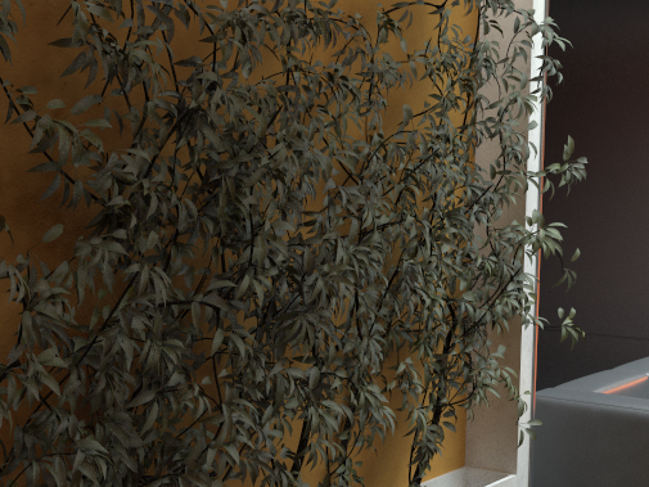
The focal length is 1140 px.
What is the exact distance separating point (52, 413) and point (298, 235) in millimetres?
1208

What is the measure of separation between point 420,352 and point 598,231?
4.07 m

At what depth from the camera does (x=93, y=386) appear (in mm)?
2937

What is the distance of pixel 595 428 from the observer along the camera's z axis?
5.03 metres

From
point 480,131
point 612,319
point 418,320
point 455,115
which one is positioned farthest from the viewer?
point 612,319

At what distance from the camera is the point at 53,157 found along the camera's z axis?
301 centimetres

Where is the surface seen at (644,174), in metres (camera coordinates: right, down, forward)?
(2.20, -0.48, 7.67)

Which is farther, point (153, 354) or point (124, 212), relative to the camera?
point (124, 212)

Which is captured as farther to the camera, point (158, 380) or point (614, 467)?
point (614, 467)

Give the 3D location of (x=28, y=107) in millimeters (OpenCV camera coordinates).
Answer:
(-697, -324, 2770)

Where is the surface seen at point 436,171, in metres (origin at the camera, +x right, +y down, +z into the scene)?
(0.40, -0.26, 4.09)

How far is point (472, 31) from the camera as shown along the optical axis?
15.7ft

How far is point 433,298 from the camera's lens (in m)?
4.14

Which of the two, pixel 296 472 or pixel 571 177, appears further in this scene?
pixel 571 177

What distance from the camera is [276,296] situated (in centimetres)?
335

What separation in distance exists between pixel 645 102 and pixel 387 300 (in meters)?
4.51

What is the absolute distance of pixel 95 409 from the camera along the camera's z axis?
2.89 meters

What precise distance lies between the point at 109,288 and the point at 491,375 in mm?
2104

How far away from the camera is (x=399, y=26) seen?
4.31m

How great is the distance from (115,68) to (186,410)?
3.34 feet

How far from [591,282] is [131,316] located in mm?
5742

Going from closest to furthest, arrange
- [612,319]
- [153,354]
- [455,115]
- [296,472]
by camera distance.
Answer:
[153,354], [296,472], [455,115], [612,319]

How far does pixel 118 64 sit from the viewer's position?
9.03ft
